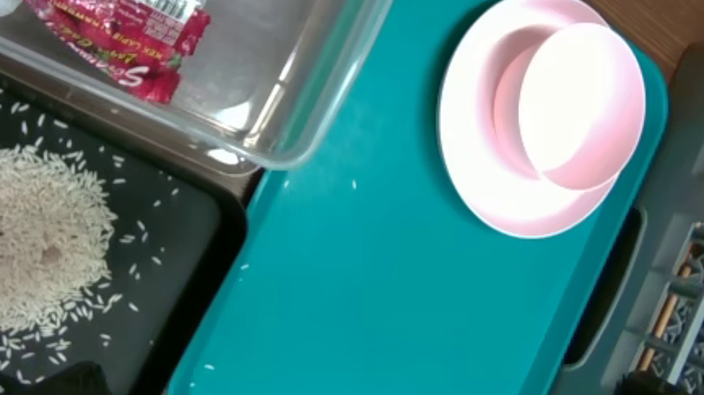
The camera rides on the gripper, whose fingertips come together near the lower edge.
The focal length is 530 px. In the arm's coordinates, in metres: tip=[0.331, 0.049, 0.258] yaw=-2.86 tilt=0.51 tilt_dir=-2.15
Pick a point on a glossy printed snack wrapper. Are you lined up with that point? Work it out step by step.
Glossy printed snack wrapper: pixel (122, 10)
Going straight down, the gripper lands at: (201, 206)
Error right in the picture ≈ -0.040 m
Error up in the picture ≈ 0.109 m
Picture right, in the arm's axes = (cos(yaw), sin(yaw)) = (cos(-2.86), sin(-2.86)) = (-0.961, -0.278)
Picture up, in the arm's axes = (-sin(yaw), cos(yaw)) = (0.278, -0.961)
Move = error right × picture right + error up × picture up = -0.040 × (-0.961, -0.278) + 0.109 × (0.278, -0.961) = (0.069, -0.094) m
New position = tip + move = (0.331, 0.049) + (0.069, -0.094) = (0.400, -0.045) m
Length of the move = √(0.069² + (-0.094)²) = 0.117 m
Lined up (within 0.02 m)? 0.117 ≥ 0.02, so no
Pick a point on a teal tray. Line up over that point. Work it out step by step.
Teal tray: pixel (368, 368)
Going straight down, the gripper lands at: (201, 206)
Error right in the picture ≈ 0.118 m
Error up in the picture ≈ -0.129 m
Picture right, in the arm's axes = (cos(yaw), sin(yaw)) = (cos(-2.86), sin(-2.86)) = (-0.961, -0.278)
Picture up, in the arm's axes = (-sin(yaw), cos(yaw)) = (0.278, -0.961)
Move = error right × picture right + error up × picture up = 0.118 × (-0.961, -0.278) + (-0.129) × (0.278, -0.961) = (-0.149, 0.091) m
New position = tip + move = (0.331, 0.049) + (-0.149, 0.091) = (0.182, 0.140) m
Length of the move = √((-0.149)² + 0.091²) = 0.175 m
Lined up already (within 0.02 m)? 0.175 ≥ 0.02, so no
